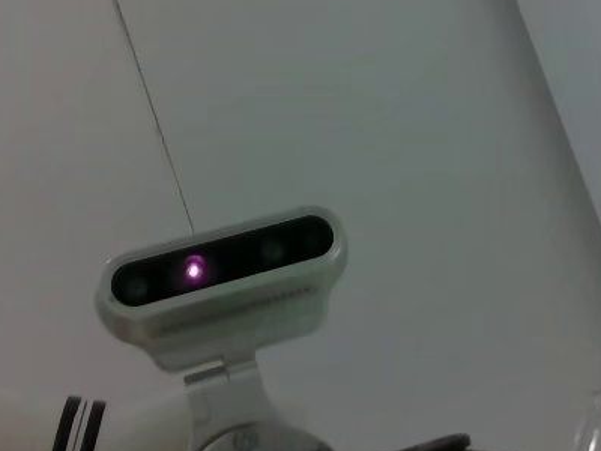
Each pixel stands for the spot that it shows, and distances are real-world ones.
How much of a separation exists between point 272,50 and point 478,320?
322mm

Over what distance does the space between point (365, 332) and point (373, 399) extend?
6.1cm

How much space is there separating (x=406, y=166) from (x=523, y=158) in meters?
0.124

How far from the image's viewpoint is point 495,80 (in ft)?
2.946

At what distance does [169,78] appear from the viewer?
82.4cm

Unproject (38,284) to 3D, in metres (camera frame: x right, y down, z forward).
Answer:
(-0.219, 0.050, 0.786)

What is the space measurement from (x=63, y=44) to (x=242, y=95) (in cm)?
15.9

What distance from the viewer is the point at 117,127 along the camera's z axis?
80.8 centimetres

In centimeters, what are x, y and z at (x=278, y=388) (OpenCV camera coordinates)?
(-1.9, 14.6, 81.8)

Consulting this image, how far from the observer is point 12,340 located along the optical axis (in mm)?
778

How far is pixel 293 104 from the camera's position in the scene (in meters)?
0.852

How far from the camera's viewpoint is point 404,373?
2.770ft

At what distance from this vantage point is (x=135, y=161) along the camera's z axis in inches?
31.85

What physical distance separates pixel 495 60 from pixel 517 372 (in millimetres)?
308

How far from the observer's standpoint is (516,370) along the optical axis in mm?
867

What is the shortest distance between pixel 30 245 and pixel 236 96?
0.726 feet

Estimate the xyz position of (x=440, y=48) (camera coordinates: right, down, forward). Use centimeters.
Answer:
(13.8, -17.4, 88.9)

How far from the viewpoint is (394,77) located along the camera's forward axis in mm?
876
